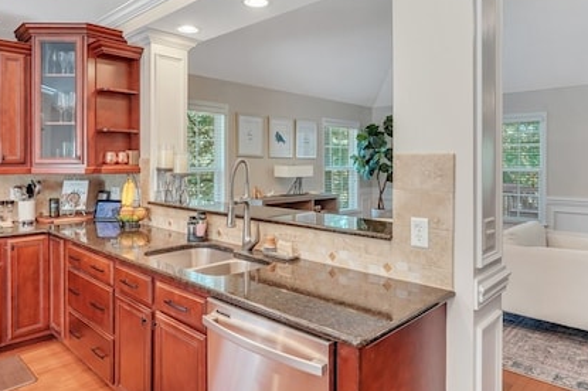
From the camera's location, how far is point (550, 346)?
11.1 feet

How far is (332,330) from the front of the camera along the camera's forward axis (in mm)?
1386

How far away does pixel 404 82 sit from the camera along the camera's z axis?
71.6 inches

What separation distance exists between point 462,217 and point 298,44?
4.15 metres

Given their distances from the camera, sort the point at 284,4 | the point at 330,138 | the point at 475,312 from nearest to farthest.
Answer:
the point at 475,312 → the point at 284,4 → the point at 330,138

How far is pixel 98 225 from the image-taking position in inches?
136

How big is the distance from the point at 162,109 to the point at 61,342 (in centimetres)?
196

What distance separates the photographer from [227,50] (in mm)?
4938

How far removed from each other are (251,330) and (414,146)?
1001mm

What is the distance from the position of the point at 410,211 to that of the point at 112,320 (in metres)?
1.82

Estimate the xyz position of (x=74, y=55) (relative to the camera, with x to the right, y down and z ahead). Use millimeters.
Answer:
(-1775, -1130, 3339)

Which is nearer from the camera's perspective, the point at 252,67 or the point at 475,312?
the point at 475,312

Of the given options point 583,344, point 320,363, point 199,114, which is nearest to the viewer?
point 320,363

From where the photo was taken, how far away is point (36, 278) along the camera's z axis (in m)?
3.22

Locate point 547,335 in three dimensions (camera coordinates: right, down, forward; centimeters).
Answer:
(207, 113, 361)

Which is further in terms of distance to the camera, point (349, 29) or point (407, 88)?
point (349, 29)

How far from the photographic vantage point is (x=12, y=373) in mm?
2906

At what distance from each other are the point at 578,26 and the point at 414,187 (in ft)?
14.9

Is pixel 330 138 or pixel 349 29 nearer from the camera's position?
pixel 349 29

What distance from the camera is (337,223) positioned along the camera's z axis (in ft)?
7.63

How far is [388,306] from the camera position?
160 cm

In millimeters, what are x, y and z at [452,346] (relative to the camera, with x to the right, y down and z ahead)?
(644, 609, 1793)

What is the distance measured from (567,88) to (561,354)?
4.12 m
